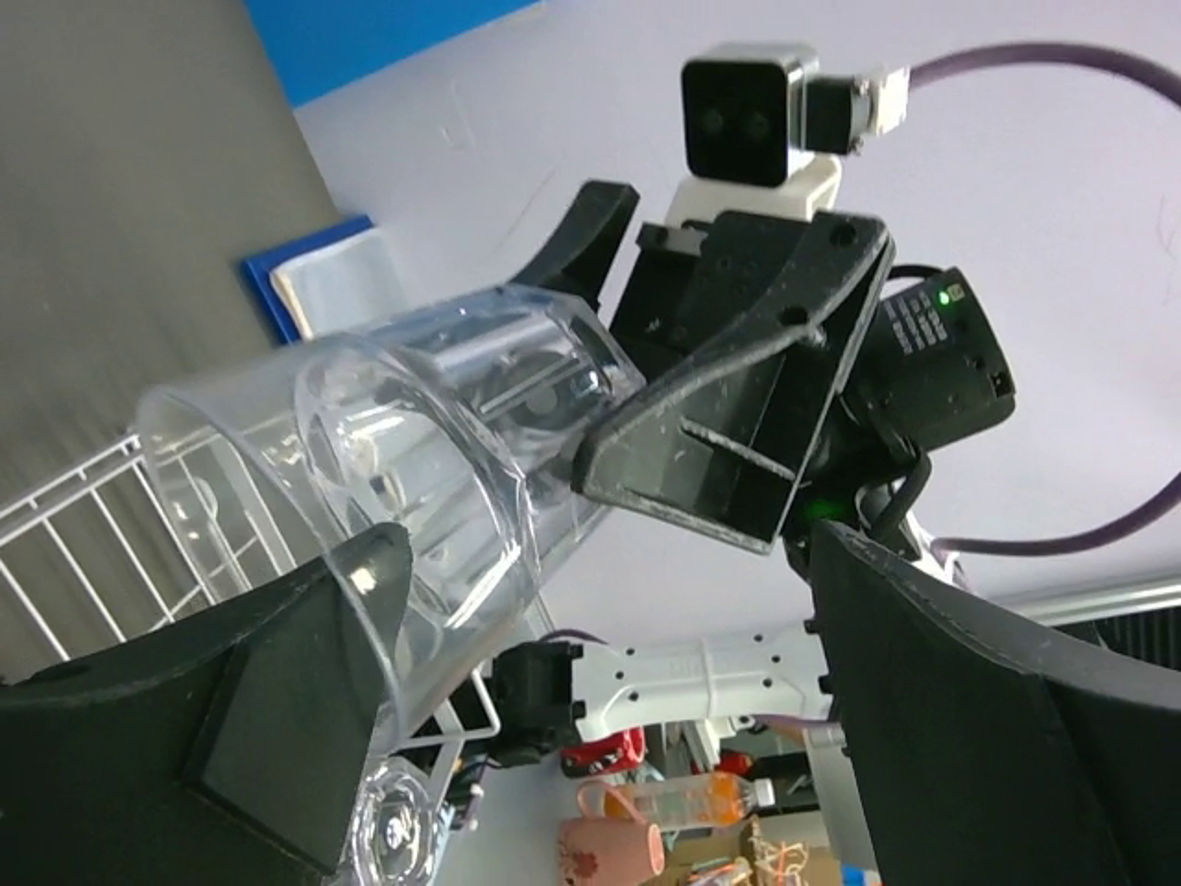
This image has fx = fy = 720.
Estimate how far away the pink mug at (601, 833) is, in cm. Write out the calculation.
Physical size ≈ 11.4 cm
Opposite edges: (560, 833), (659, 833)
Apparent size = 659 - 560 = 99 px
Distance from the camera = focal length * physical size / apparent size = 720 * 11.4 / 99 = 82.9 cm
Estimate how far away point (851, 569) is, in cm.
11.9
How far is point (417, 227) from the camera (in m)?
0.747
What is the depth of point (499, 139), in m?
0.698
